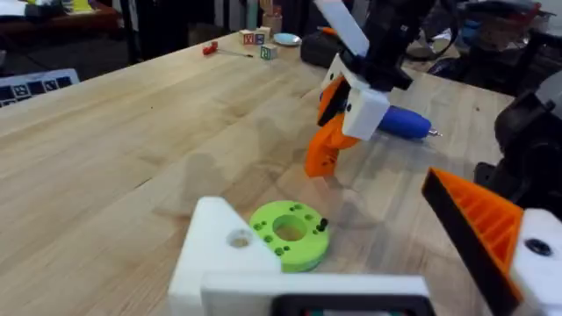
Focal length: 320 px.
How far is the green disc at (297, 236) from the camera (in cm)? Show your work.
Real size ≈ 8.9 cm
Edge pixels: (272, 202), (317, 264)
Size in pixels = sqrt((317 - 272)^2 + (264 - 202)^2) = 77 px
Depth = focal length * real size / size in pixels = 320 * 8.9 / 77 = 37.0 cm
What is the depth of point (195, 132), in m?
0.518
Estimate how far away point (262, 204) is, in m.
0.404
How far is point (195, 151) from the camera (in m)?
0.477
